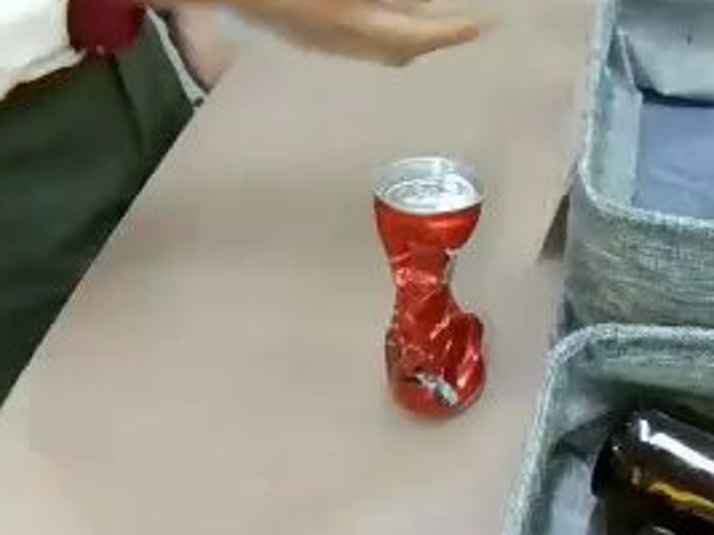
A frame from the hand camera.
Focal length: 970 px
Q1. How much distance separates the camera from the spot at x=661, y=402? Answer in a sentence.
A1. The spot at x=661, y=402 lies at roughly 412 mm from the camera.

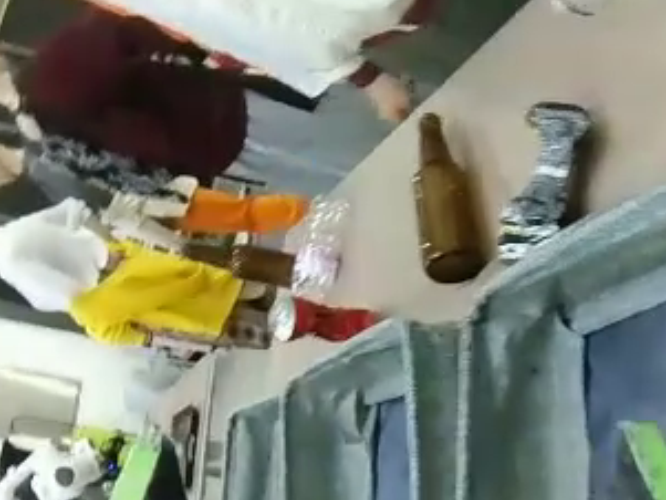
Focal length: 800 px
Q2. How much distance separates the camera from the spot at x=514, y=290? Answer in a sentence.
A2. The spot at x=514, y=290 lies at roughly 524 mm from the camera.

